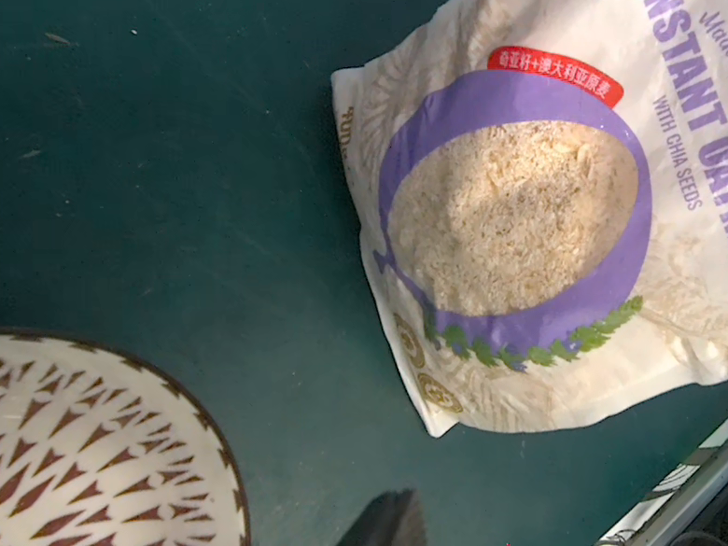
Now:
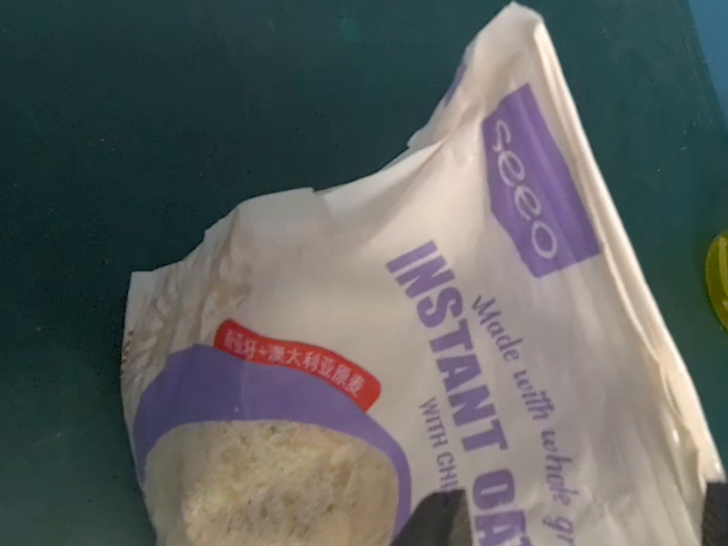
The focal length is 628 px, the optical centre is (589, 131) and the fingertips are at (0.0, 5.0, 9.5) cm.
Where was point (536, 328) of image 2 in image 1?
out of view
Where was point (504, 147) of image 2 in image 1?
out of view
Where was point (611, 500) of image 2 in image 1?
out of view
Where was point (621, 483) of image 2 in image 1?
out of view
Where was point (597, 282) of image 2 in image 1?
out of view
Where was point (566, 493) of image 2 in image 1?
out of view
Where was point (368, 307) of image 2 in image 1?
[617, 27]
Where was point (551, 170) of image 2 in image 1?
out of view
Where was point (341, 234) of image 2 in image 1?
out of view
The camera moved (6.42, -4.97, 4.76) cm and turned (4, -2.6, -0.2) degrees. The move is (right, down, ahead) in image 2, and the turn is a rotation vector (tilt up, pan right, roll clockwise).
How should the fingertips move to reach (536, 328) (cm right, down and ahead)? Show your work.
In image 1: out of view, so can't triangulate
Depth by eye ≈ 12.4 cm
Right of the camera ≈ -1.1 cm
Down from the camera ≈ 3.6 cm
From the fingertips = (right, down, depth) - fingertips = (-1.1, 3.6, 12.4) - (0.0, 5.0, 9.5) = (-1.1, -1.4, 2.9) cm
Between the fingers? no
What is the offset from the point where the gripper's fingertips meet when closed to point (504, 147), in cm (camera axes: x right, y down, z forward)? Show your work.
In image 1: out of view, so can't triangulate
Depth by eye ≈ 12.3 cm
Right of the camera = (x - centre x) · depth / focal length = (504 - 589) · 12.3 / 628 = -1.7 cm
Down from the camera = (y - centre y) · depth / focal length = (147 - 131) · 12.3 / 628 = 0.3 cm
From the fingertips = (right, down, depth) - fingertips = (-1.7, 0.3, 12.3) - (0.0, 5.0, 9.5) = (-1.7, -4.7, 2.8) cm
Between the fingers? no
